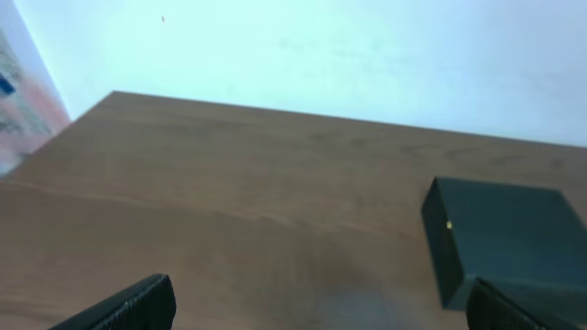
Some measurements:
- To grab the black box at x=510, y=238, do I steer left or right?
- Right.
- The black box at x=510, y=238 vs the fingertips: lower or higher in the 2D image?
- Higher.
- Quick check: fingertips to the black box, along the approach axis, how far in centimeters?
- 27.1 centimeters.
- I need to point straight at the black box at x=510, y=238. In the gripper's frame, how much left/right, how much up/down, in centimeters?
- Right by 25.2 centimeters, then down by 18.3 centimeters.
